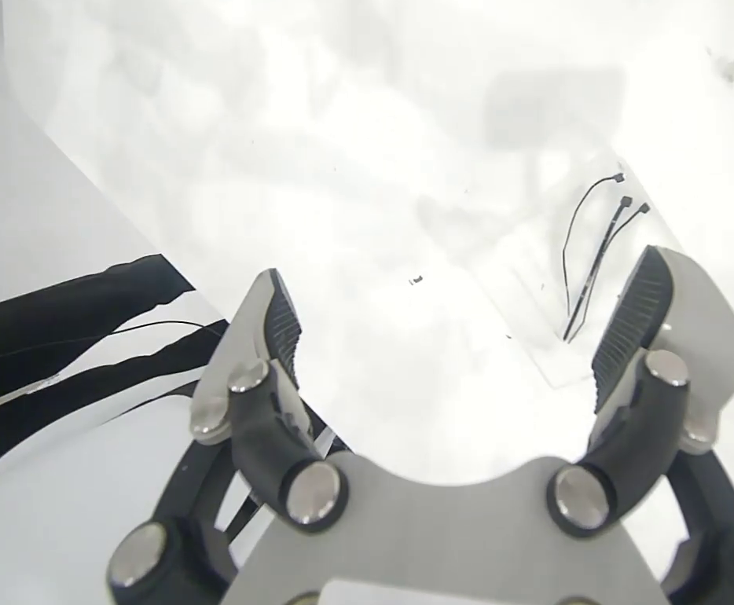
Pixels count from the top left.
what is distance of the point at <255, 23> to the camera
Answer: I'd say 23.5 cm.
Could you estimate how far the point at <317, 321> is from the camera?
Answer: Depth: 33.2 cm.
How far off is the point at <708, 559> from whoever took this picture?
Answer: Roughly 5.7 cm.
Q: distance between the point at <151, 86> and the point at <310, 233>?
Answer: roughly 18.5 cm
